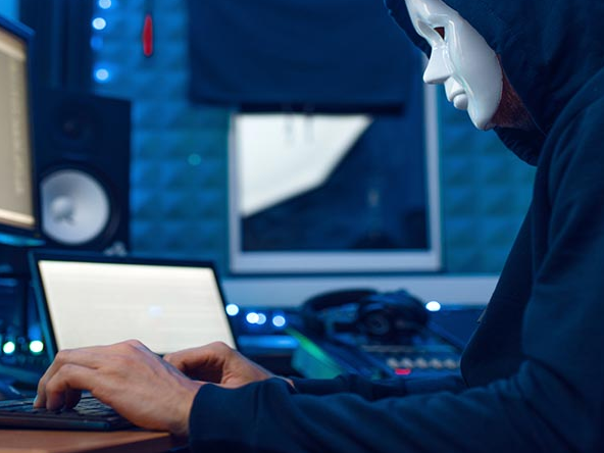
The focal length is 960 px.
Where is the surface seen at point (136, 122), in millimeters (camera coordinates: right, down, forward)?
(-529, -332, 3035)

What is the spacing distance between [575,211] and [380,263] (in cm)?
237

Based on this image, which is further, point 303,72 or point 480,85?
point 303,72

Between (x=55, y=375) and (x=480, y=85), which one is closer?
(x=55, y=375)

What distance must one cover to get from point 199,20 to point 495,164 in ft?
3.46

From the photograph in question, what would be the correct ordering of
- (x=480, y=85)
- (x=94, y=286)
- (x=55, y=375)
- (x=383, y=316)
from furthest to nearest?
(x=383, y=316), (x=94, y=286), (x=480, y=85), (x=55, y=375)

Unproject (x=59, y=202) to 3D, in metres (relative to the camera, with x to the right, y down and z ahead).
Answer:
(-0.51, -0.05, 1.98)

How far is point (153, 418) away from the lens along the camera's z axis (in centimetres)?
77

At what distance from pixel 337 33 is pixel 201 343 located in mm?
1698

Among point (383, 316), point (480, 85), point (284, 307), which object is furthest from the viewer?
point (284, 307)

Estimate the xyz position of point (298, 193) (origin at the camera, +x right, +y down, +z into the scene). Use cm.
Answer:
(-1, -11, 325)

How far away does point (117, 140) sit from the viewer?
2.13 metres

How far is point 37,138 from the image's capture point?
76.8 inches

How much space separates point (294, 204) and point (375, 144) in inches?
13.7

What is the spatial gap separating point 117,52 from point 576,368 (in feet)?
8.33

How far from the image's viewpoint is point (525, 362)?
2.56ft

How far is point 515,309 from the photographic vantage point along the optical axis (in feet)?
3.17

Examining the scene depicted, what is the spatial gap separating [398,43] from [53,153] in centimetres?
150

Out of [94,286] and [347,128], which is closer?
[94,286]

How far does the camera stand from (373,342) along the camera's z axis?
2.05 metres

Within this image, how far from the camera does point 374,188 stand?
3.29 metres

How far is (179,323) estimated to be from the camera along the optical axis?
1.68 meters

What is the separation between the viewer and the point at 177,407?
773 millimetres
